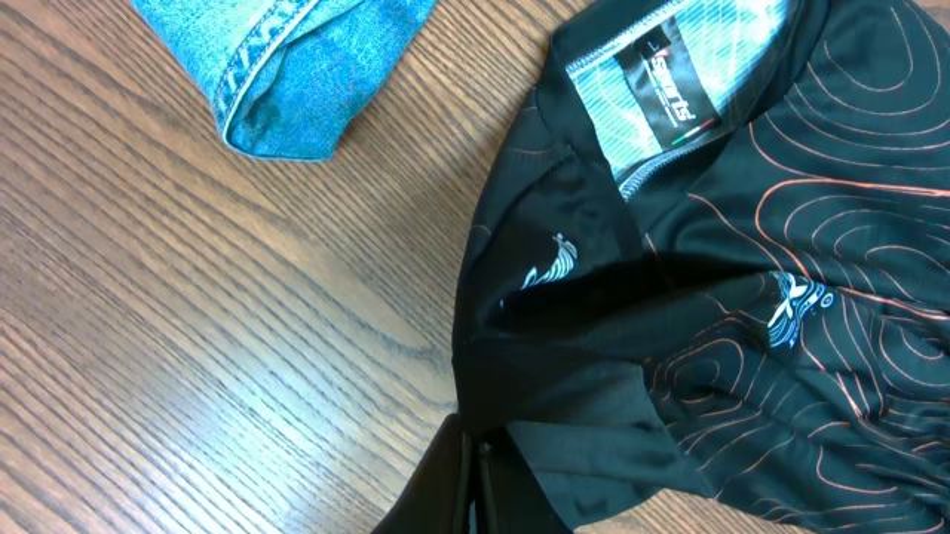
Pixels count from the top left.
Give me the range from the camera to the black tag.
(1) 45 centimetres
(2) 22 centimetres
2
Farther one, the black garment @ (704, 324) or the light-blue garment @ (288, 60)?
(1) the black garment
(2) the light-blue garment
1
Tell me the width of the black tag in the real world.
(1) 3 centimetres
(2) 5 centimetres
1
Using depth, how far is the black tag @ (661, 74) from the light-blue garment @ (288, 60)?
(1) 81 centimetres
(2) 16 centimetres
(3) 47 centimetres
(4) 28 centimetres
2
